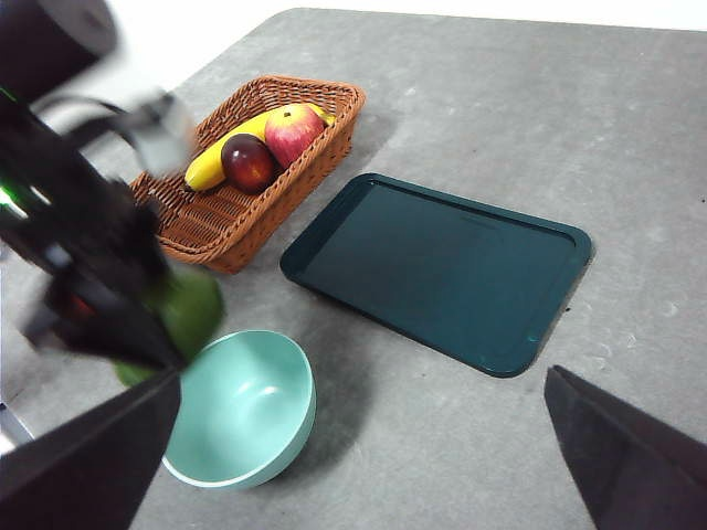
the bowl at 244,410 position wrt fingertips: left: 9.7 cm, down: 18.9 cm, forward: 23.5 cm
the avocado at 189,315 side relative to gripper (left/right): left
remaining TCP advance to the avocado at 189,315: 15.9 cm
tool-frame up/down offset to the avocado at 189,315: down: 6.3 cm
